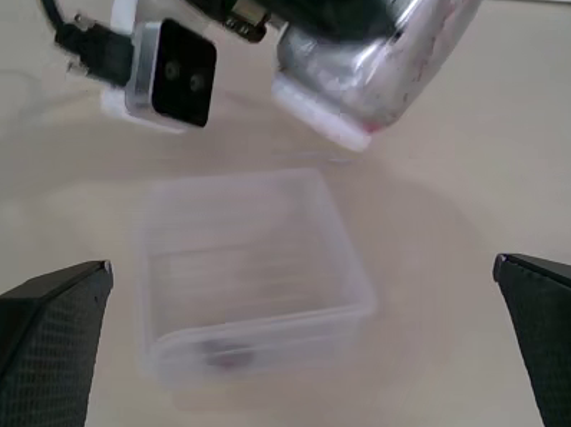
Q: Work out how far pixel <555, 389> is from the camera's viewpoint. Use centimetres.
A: 8.4 centimetres
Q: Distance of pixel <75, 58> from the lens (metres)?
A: 0.234 metres
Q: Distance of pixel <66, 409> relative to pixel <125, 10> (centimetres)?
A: 19.8 centimetres
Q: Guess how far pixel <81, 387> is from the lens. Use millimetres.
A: 85 millimetres
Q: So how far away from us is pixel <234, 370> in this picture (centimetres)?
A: 27.1 centimetres
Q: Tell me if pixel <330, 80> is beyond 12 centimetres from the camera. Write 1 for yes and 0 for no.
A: 1
